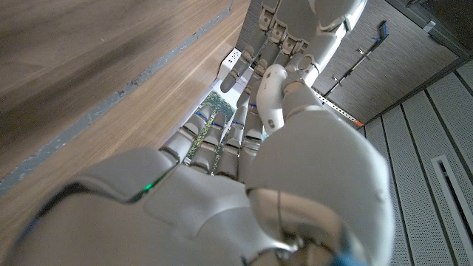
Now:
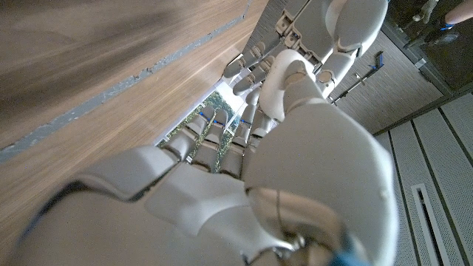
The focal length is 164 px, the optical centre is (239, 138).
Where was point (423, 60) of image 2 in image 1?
[432, 23]
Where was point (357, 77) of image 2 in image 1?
[360, 52]
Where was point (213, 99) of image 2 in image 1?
[211, 99]
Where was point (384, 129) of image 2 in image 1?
[396, 103]
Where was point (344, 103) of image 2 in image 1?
[350, 81]
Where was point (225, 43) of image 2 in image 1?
[215, 41]
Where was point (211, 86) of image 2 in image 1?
[207, 86]
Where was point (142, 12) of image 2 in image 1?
[112, 24]
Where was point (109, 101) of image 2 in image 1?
[96, 121]
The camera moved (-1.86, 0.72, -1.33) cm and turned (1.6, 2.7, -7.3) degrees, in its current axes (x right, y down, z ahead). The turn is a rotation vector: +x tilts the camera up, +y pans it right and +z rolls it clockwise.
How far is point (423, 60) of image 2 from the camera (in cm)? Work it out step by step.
Match in image 1: (432, 23)
Lens distortion: small, but non-square pixels can throw off triangulation
Estimated depth ≈ 137.1 cm
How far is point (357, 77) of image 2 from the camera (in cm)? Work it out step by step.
Match in image 1: (360, 52)
Lens distortion: small, but non-square pixels can throw off triangulation
Estimated depth ≈ 160.8 cm
